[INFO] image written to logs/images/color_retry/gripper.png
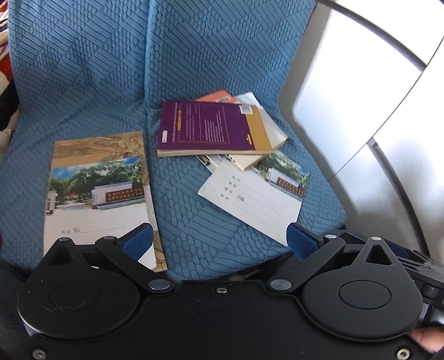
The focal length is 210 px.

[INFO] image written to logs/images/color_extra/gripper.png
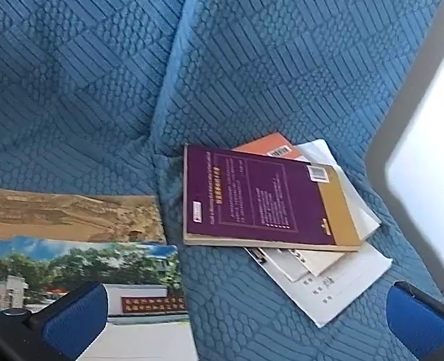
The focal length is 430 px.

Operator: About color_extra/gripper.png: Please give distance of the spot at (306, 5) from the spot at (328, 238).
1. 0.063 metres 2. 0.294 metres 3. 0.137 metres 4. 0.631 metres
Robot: 2
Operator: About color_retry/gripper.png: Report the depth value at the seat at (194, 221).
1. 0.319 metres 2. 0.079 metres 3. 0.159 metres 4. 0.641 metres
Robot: 1
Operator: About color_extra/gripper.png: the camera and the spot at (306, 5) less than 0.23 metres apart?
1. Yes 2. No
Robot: 2
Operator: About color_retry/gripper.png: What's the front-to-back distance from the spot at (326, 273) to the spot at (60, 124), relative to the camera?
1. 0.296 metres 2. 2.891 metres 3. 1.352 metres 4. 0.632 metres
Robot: 1
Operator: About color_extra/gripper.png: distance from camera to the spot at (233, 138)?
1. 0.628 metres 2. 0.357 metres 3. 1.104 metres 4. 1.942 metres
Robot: 1
